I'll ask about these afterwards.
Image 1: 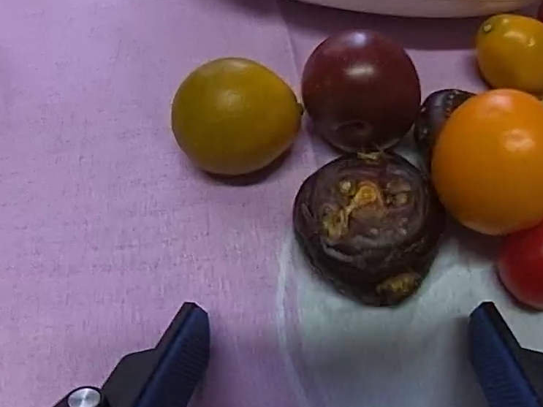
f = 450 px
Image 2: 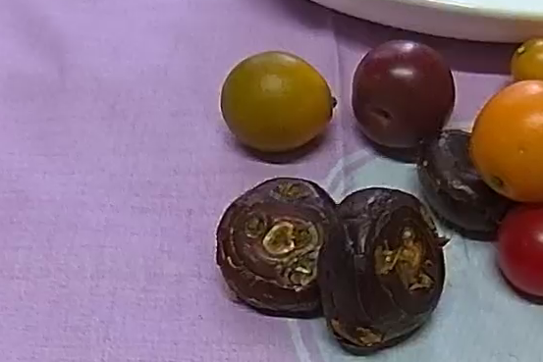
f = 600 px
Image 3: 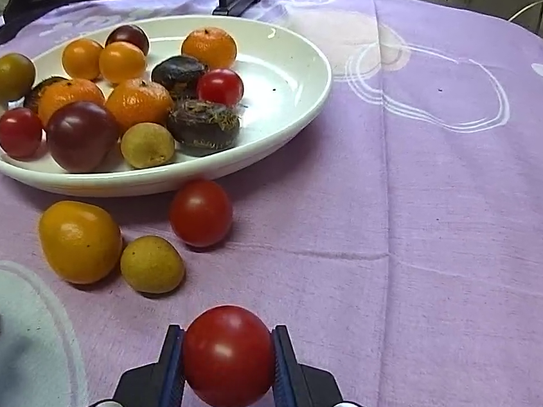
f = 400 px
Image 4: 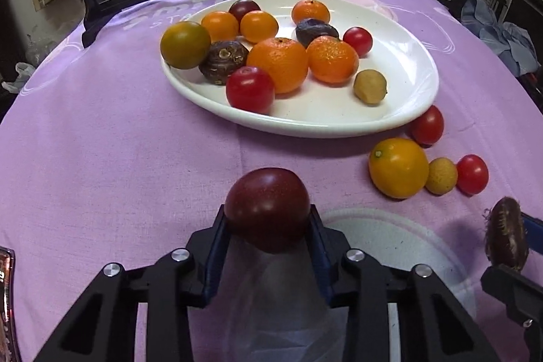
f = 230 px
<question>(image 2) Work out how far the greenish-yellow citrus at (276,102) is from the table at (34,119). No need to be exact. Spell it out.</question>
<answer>one hundred fourteen millimetres</answer>
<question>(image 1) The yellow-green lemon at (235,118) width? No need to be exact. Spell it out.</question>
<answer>thirty-eight millimetres</answer>
